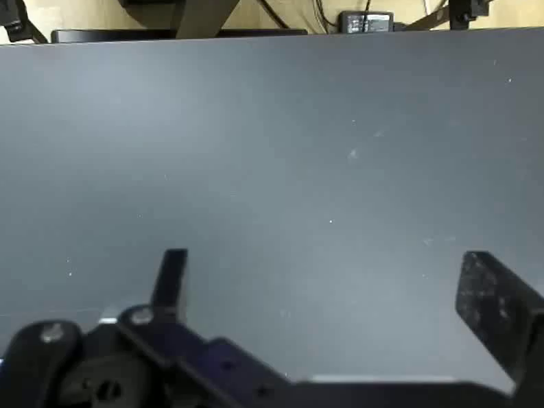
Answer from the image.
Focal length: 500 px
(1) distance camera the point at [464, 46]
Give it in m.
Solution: 0.554
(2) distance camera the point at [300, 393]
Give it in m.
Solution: 0.084
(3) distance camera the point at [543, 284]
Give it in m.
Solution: 0.611
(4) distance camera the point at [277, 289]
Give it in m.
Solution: 0.527
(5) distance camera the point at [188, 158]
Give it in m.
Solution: 0.489
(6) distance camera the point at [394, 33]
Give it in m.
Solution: 0.533
